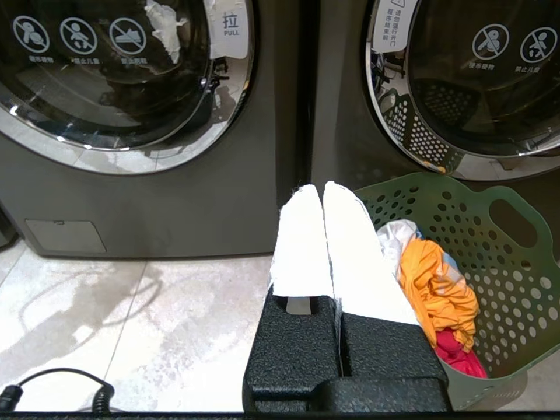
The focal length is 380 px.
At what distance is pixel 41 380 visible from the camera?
2.415 ft

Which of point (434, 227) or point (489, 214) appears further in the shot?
point (434, 227)

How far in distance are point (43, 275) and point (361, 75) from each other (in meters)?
0.85

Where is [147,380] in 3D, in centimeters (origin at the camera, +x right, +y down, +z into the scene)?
(-25.9, 33.3, 73.5)

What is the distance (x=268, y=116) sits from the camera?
69.4 cm

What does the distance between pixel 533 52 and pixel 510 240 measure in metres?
0.31

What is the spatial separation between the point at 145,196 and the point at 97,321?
298 mm

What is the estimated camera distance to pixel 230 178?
780 millimetres

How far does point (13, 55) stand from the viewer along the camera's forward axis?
1.969 ft

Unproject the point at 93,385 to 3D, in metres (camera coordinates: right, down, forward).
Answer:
(-0.362, 0.340, 0.730)

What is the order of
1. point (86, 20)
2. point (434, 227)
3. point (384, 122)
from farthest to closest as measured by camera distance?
point (434, 227), point (384, 122), point (86, 20)

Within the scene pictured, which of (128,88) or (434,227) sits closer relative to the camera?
(128,88)

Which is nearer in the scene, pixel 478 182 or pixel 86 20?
pixel 86 20

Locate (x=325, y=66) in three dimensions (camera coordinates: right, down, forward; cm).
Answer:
(7.6, -23.8, 62.1)

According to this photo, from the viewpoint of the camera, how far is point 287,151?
2.496ft

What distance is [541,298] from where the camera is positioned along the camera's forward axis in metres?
0.62

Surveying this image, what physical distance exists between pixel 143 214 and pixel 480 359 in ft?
2.52

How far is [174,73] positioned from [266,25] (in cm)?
17.0

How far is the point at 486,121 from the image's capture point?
673 millimetres

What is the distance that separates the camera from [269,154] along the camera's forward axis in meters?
0.75

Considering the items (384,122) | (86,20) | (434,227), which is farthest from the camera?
(434,227)

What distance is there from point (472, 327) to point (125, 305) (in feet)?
2.42

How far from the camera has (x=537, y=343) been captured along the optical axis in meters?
0.61
